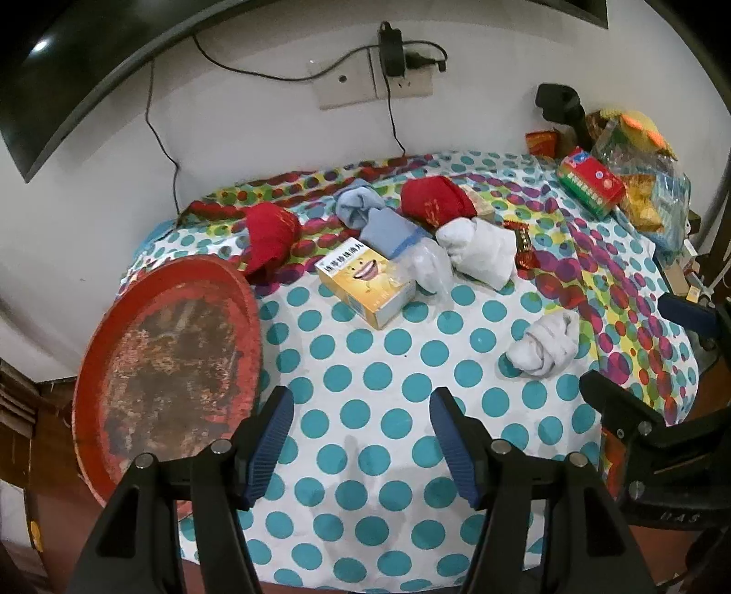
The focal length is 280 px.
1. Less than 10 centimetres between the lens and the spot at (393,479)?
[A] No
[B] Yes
[A]
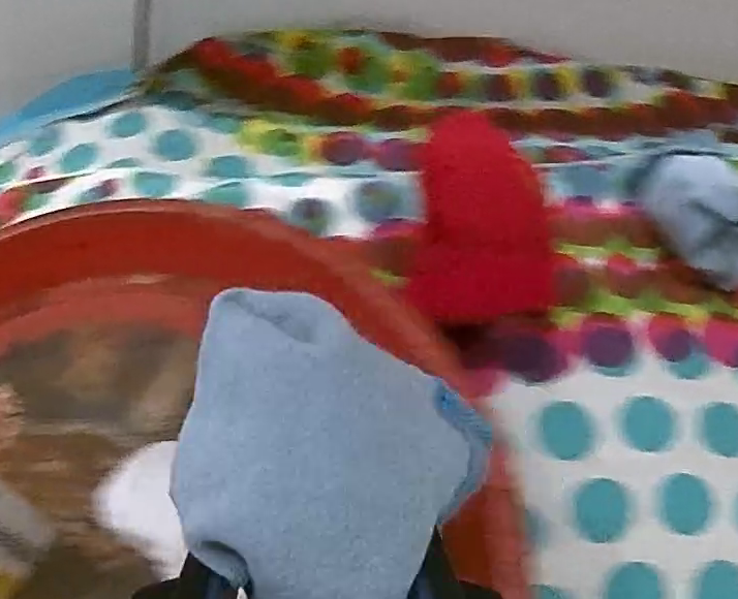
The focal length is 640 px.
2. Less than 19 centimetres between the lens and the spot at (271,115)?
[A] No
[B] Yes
[A]
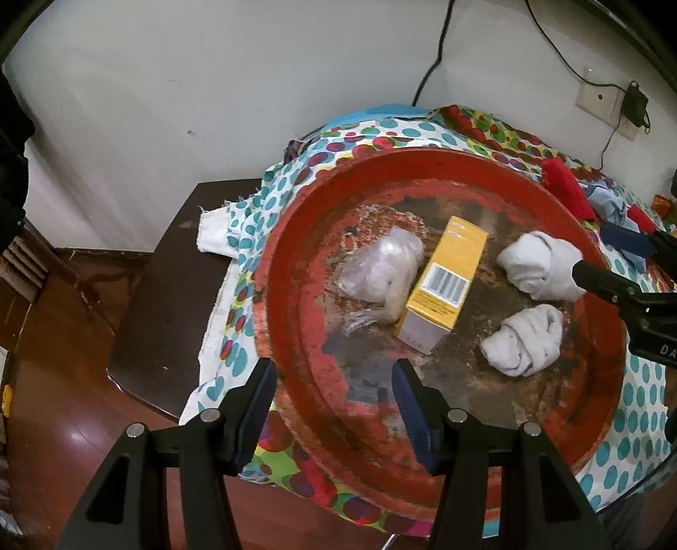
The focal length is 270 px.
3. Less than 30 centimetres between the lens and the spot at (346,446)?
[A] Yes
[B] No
[A]
